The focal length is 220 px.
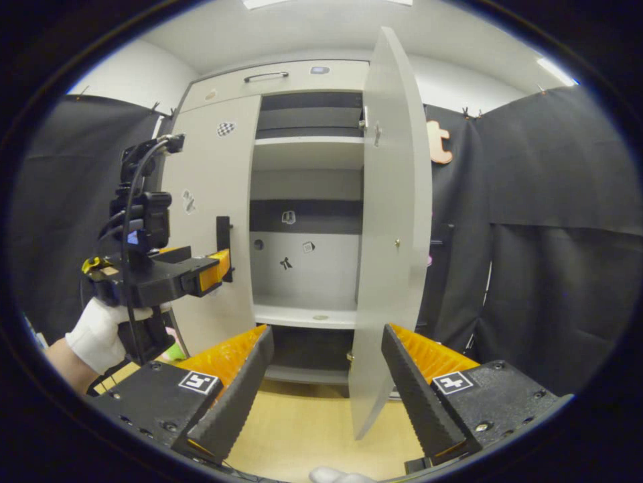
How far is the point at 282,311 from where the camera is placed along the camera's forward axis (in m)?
0.175

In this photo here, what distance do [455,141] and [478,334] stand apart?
40.2 centimetres

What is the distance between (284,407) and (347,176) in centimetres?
26.9

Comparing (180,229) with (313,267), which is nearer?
(180,229)

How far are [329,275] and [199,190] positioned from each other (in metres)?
0.167

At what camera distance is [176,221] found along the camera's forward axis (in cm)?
13.0

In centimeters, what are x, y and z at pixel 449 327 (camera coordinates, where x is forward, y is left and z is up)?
(31.3, -23.5, -17.6)

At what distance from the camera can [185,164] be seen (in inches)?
4.89

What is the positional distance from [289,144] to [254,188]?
10.7cm

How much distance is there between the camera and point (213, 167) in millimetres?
125

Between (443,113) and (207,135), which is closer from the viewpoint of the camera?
(207,135)

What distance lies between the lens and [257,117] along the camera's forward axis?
12.4 centimetres

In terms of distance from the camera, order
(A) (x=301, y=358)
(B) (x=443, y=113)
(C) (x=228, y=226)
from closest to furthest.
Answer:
(C) (x=228, y=226) → (A) (x=301, y=358) → (B) (x=443, y=113)

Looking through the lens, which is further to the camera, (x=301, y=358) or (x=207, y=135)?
(x=301, y=358)

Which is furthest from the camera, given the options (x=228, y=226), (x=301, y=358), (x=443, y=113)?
(x=443, y=113)

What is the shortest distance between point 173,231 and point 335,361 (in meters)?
0.197

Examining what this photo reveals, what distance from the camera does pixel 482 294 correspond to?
293mm

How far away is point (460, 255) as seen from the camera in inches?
11.55

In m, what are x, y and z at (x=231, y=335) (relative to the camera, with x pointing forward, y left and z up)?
(0.146, 0.073, -0.085)

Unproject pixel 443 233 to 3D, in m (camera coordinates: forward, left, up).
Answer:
(0.293, -0.188, 0.015)

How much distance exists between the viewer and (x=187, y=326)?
145 mm

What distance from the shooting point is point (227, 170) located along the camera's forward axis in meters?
0.126

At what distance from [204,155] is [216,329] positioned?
15.0cm
